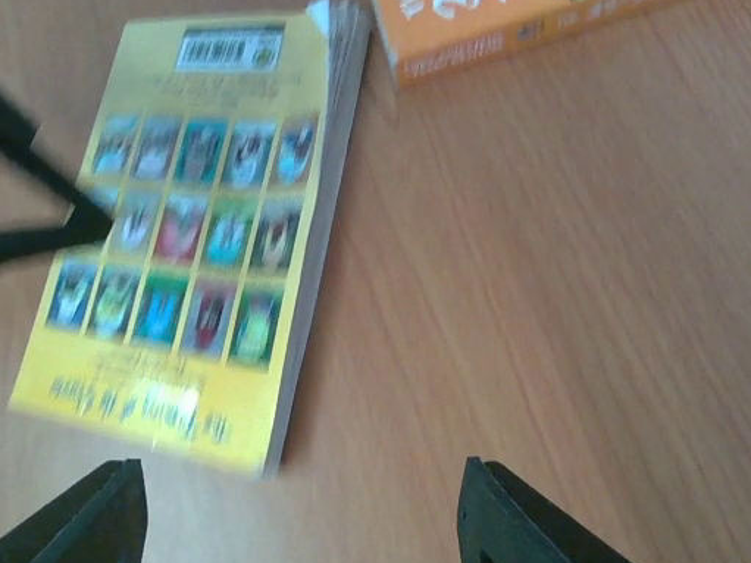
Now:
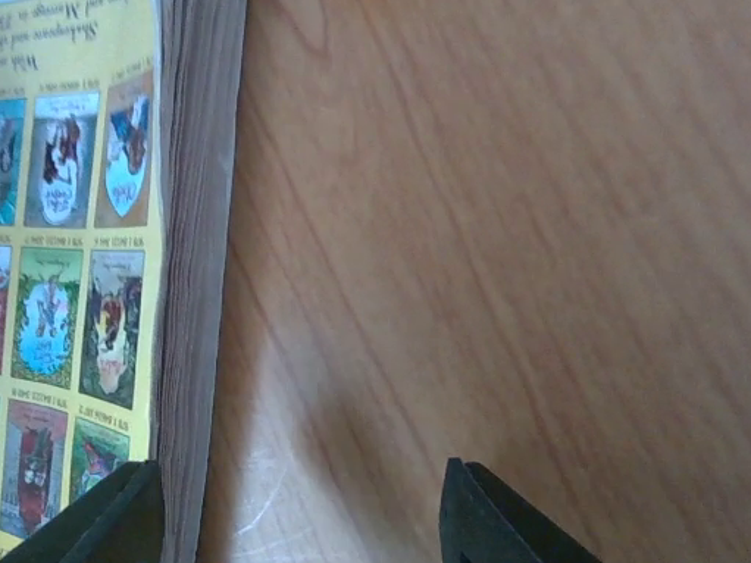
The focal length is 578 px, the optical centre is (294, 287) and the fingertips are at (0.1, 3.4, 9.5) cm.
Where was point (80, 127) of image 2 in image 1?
[260, 142]
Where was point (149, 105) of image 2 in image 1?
[312, 131]
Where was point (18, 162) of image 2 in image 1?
[219, 154]
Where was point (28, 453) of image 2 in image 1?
[206, 308]
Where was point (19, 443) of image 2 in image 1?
[200, 303]
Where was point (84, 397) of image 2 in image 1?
[251, 276]
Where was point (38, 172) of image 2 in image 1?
[231, 161]
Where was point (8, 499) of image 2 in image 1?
[187, 335]
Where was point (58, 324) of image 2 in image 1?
[236, 238]
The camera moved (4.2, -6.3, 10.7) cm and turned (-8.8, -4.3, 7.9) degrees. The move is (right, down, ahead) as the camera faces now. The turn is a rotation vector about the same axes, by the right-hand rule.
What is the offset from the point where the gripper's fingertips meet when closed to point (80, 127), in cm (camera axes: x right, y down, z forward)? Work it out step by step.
Same point in image 1: (260, 142)
Lens distortion: small
Without the rotation = (260, 142) rotated by (8.8, 4.3, -7.9) degrees = (276, 47)
Disparity in x = 276 - 80 = 196 px
Pixels from centre = 276 - 294 = -18 px
Depth = (focal length * move right - pixels from centre * move ahead) / disparity = (578 * 4.2 - (-18) * 10.7) / 196 = (2427.6 - (-192.6)) / 196 = 2620.2 / 196 = 13.4 cm
Right of the camera = (x - centre x) * depth / focal length = (80 - 294) * 13.4 / 578 = -5.0 cm
Down from the camera = (y - centre y) * depth / focal length = (127 - 287) * 13.4 / 578 = -3.7 cm
From the fingertips = (right, down, depth) - fingertips = (-5.0, -3.7, 13.4) - (0.1, 3.4, 9.5) = (-5.1, -7.1, 3.9) cm
If I closed now, would that point be between the fingertips? no
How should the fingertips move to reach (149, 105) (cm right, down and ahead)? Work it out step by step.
Same point in image 1: (312, 131)
Lens distortion: small
Without the rotation = (312, 131) rotated by (8.8, 4.3, -7.9) degrees = (328, 26)
Disparity in x = 328 - 149 = 179 px
Pixels from centre = 328 - 294 = 34 px
Depth = (focal length * move right - pixels from centre * move ahead) / disparity = (578 * 4.2 - 34 * 10.7) / 179 = (2427.6 - 363.8) / 179 = 2063.8 / 179 = 11.5 cm
Right of the camera = (x - centre x) * depth / focal length = (149 - 294) * 11.5 / 578 = -2.9 cm
Down from the camera = (y - centre y) * depth / focal length = (105 - 287) * 11.5 / 578 = -3.6 cm
From the fingertips = (right, down, depth) - fingertips = (-2.9, -3.6, 11.5) - (0.1, 3.4, 9.5) = (-3.0, -7.0, 2.0) cm
If I closed now, would that point be between the fingertips? no
